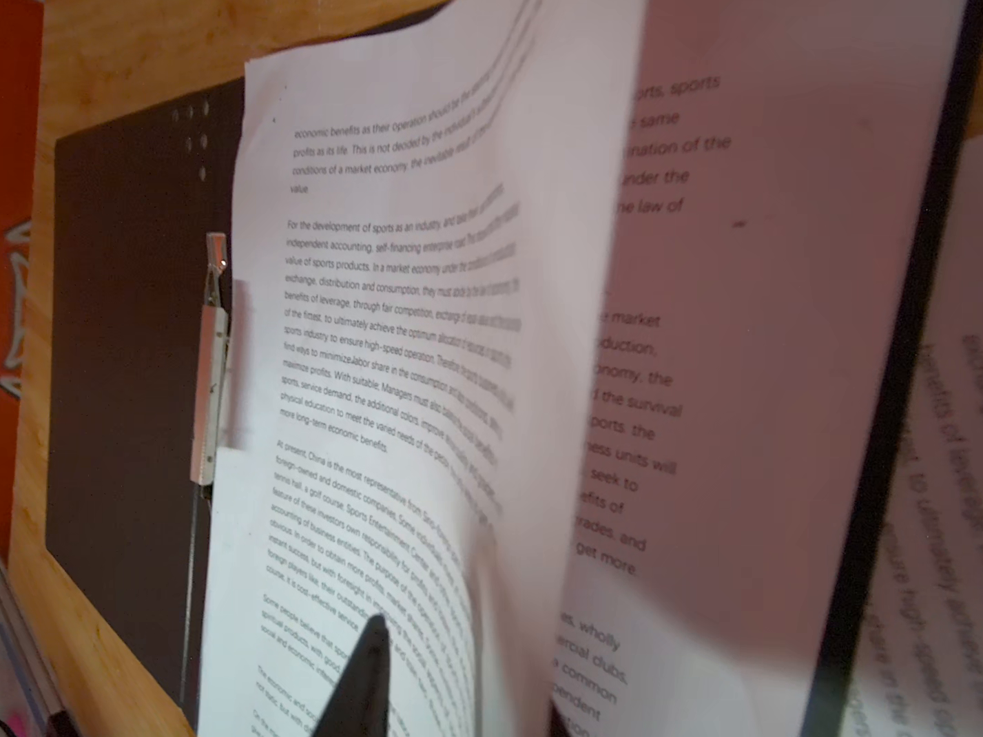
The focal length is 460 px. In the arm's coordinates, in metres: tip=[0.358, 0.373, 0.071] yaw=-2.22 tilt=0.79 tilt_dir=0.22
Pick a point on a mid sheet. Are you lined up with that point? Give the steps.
Mid sheet: at (429, 176)
Spot straight below the gripper: (538, 562)
Gap right in the image ≈ -0.036 m
Gap up in the image ≈ 0.111 m
Image right, in the arm's axes = (cos(yaw), sin(yaw)) = (cos(-2.22), sin(-2.22)) = (-0.605, -0.797)
Image up, in the arm's axes = (-sin(yaw), cos(yaw)) = (0.797, -0.605)
Move = gap right × image right + gap up × image up = -0.036 × (-0.605, -0.797) + 0.111 × (0.797, -0.605) = (0.110, -0.038) m
Target = tip + move = (0.358, 0.373) + (0.110, -0.038) = (0.468, 0.335) m
Distance to move = √(0.110² + (-0.038)²) = 0.116 m
Lined up (within 0.02 m)? 0.116 ≥ 0.02, so no
